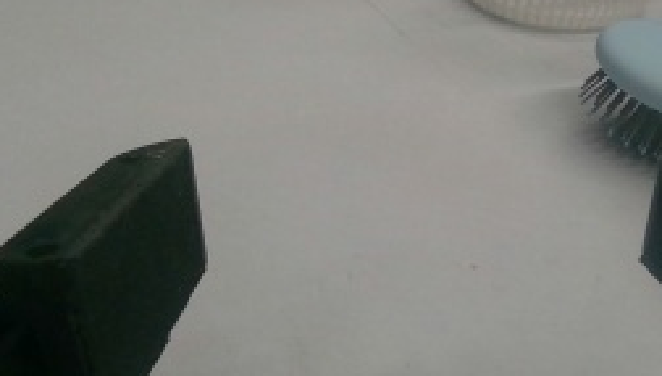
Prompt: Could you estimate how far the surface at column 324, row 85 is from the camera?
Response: 27.8cm

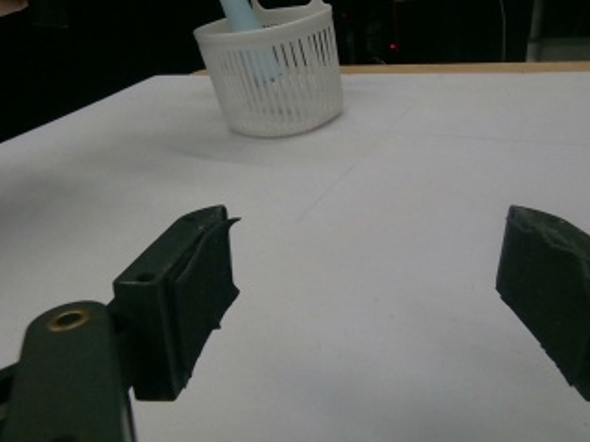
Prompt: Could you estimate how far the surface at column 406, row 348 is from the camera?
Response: 16.2cm

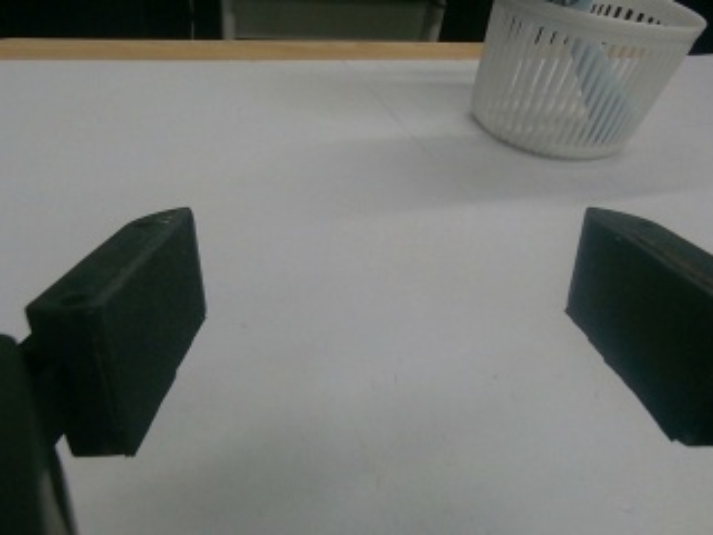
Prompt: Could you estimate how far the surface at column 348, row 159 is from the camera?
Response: 30.3cm

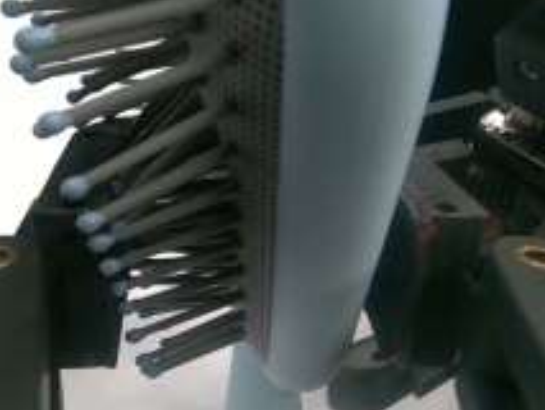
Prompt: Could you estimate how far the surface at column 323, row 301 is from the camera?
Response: 8.4cm

